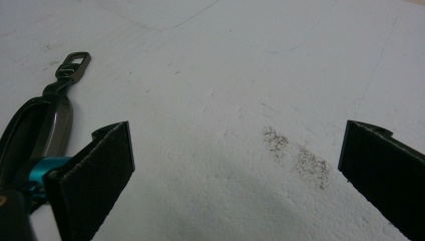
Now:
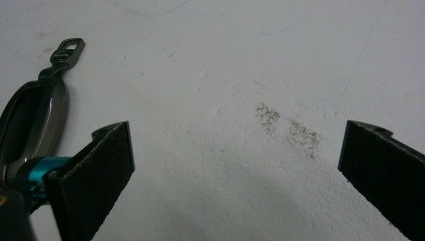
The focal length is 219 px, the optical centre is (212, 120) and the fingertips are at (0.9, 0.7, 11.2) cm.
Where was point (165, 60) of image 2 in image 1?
[172, 77]
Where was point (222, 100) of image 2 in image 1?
[228, 123]
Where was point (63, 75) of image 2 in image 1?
[67, 91]
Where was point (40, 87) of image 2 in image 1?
[44, 104]
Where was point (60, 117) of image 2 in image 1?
[63, 135]
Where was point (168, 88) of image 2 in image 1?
[174, 108]
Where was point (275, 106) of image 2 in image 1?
[283, 131]
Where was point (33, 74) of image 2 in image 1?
[38, 89]
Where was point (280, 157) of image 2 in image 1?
[288, 186]
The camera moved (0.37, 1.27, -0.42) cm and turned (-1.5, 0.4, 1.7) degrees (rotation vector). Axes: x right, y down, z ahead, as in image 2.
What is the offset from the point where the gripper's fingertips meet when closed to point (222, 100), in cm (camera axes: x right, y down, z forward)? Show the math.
In image 1: (228, 123)
Lens distortion: small
Without the rotation = (228, 123) rotated by (1.5, -0.4, -1.7) degrees = (226, 117)
Shift in y = 117 − 100 = 17 px
Pixels from centre = 117 − 120 = -3 px
Depth = (focal length × move down − pixels from centre × move ahead) / shift = (219 × 1.27 − (-3) × (-0.42)) / 17 = (278.13 − 1.26) / 17 = 276.87 / 17 = 16.3 cm
Right of the camera = (x − centre x) × depth / focal length = (222 − 212) × 16.3 / 219 = 0.7 cm
Down from the camera = (y − centre y) × depth / focal length = (100 − 120) × 16.3 / 219 = -1.5 cm
From the fingertips = (right, down, depth) − fingertips = (0.7, -1.5, 16.3) − (0.9, 0.7, 11.2) = (-0.2, -2.2, 5.1) cm
Is that point where the fingertips would close? no
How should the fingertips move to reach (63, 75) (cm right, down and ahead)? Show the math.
In image 1: (67, 91)
Lens distortion: small
Without the rotation = (67, 91) rotated by (1.5, -0.4, -1.7) degrees = (63, 89)
Shift in y = 89 − 75 = 14 px
Pixels from centre = 89 − 120 = -31 px
Depth = (focal length × move down − pixels from centre × move ahead) / shift = (219 × 1.27 − (-31) × (-0.42)) / 14 = (278.13 − 13.02) / 14 = 265.11 / 14 = 18.9 cm
Right of the camera = (x − centre x) × depth / focal length = (63 − 212) × 18.9 / 219 = -12.9 cm
Down from the camera = (y − centre y) × depth / focal length = (75 − 120) × 18.9 / 219 = -3.9 cm
From the fingertips = (right, down, depth) − fingertips = (-12.9, -3.9, 18.9) − (0.9, 0.7, 11.2) = (-13.8, -4.6, 7.7) cm
Is that point where the fingertips would close? no
